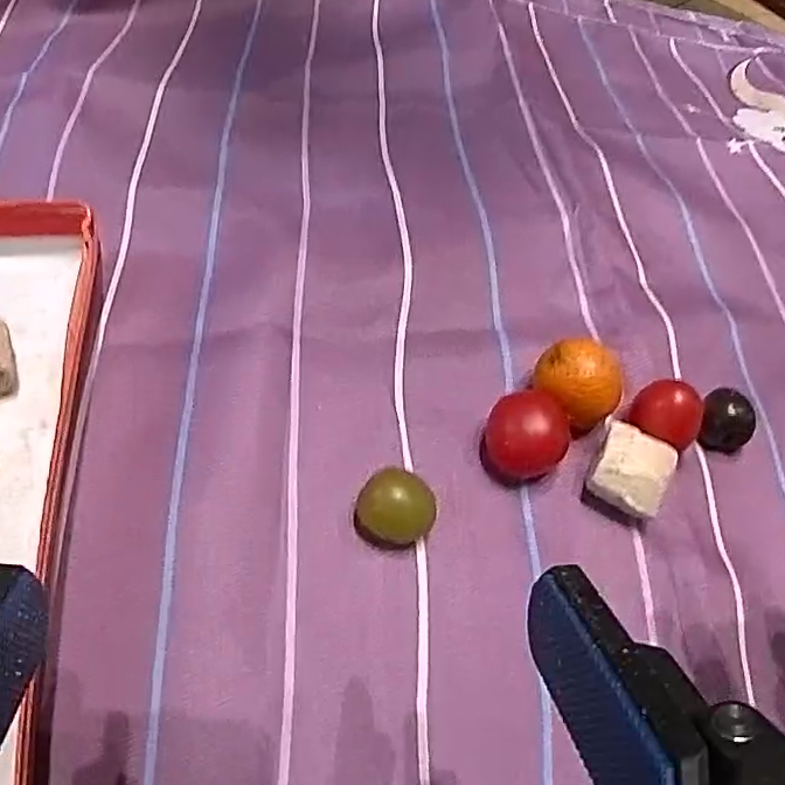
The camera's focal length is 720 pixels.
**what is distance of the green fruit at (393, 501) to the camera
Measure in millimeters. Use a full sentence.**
From the viewpoint of this photo, the green fruit at (393, 501) is 236 millimeters away.

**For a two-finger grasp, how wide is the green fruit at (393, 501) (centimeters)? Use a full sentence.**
The green fruit at (393, 501) has a width of 2.7 centimeters.

